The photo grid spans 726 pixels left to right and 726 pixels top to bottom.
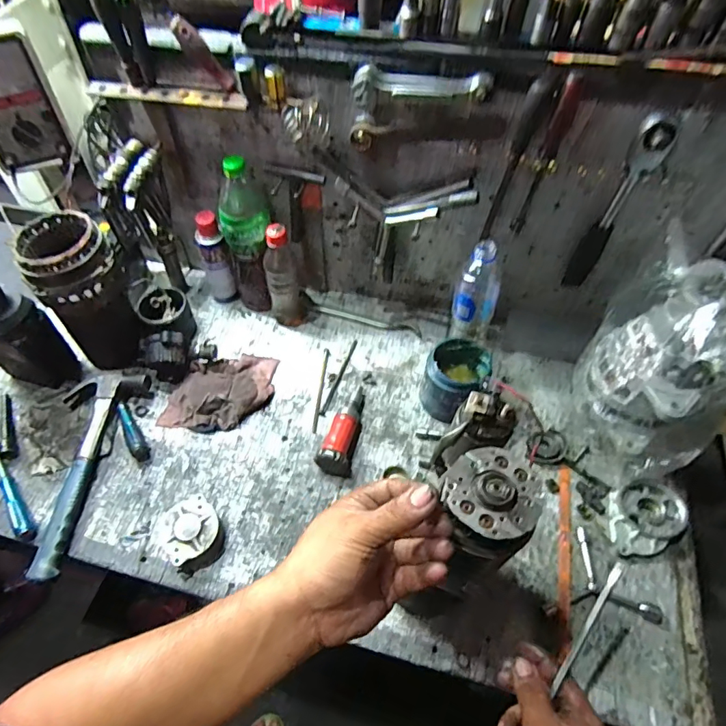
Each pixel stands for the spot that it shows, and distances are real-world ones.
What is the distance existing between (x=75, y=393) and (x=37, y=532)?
0.229 meters

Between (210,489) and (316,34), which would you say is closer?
(316,34)

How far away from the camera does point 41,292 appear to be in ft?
2.101

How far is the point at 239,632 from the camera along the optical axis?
0.303m

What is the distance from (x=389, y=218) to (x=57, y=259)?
1.515 feet

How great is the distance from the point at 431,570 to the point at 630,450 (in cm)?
47.1

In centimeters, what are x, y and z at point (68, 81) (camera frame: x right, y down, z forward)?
(-73.1, -68.8, 117.5)

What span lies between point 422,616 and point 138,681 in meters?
0.381

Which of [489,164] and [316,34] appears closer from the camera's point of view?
[316,34]

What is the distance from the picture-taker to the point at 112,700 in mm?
285

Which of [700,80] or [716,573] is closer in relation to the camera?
[700,80]

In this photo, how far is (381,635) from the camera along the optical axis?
0.566 meters

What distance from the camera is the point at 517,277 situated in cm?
81.6

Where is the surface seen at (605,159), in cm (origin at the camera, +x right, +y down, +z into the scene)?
(29.3, -24.5, 65.0)

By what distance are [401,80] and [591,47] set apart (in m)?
0.197

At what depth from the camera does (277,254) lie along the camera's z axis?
76.2 centimetres

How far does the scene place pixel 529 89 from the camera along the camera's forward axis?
59.2 centimetres

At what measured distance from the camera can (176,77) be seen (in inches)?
26.04

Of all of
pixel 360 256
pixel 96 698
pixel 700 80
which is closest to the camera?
pixel 96 698

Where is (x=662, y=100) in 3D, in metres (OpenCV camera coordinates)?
(0.323, -0.282, 0.592)

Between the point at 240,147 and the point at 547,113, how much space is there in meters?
0.417

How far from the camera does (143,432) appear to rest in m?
0.714

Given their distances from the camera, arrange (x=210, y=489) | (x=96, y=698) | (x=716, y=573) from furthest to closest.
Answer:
(x=716, y=573) → (x=210, y=489) → (x=96, y=698)
